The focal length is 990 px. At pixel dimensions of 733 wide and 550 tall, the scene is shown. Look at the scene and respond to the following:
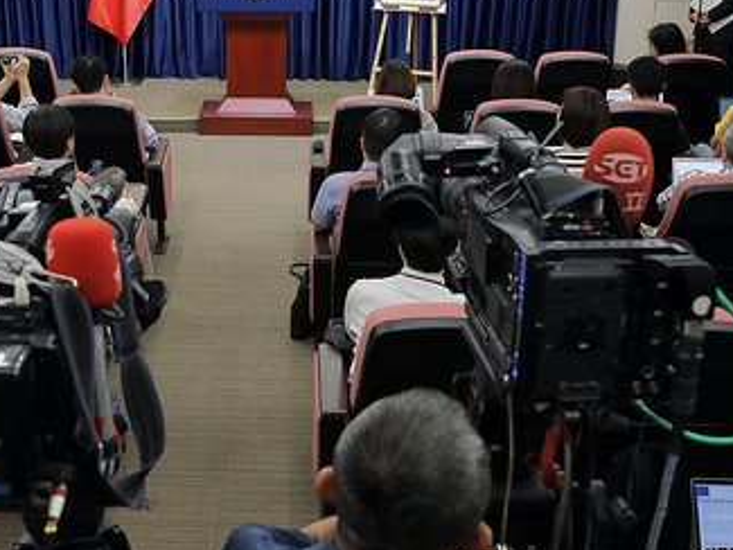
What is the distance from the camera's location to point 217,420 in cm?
375

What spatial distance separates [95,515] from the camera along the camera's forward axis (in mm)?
1700

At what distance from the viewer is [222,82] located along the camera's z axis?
29.8ft

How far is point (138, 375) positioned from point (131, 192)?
267cm

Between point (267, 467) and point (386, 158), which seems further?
point (267, 467)

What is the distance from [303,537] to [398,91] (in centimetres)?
372

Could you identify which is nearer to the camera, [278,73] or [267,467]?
[267,467]

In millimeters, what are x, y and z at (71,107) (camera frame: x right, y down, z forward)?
(-1393, -792, 4529)

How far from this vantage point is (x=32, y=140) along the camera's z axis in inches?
156

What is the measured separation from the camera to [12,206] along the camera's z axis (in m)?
1.91

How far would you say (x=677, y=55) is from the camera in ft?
20.0

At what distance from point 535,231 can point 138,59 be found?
8118 mm

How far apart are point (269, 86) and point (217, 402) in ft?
13.6

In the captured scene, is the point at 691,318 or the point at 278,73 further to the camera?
the point at 278,73

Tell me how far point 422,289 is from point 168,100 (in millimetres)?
5930

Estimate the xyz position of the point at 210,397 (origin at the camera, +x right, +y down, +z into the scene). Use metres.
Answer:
(-0.62, 0.48, 3.90)

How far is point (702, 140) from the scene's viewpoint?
631cm

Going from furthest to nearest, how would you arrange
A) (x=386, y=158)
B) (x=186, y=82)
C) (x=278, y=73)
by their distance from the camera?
(x=186, y=82) > (x=278, y=73) > (x=386, y=158)

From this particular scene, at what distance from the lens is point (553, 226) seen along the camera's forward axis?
1.54 metres

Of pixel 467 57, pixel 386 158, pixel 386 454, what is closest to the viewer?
pixel 386 454

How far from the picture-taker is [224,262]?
202 inches

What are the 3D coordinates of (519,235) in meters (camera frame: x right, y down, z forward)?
(0.22, -0.06, 1.50)

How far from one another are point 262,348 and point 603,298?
116 inches
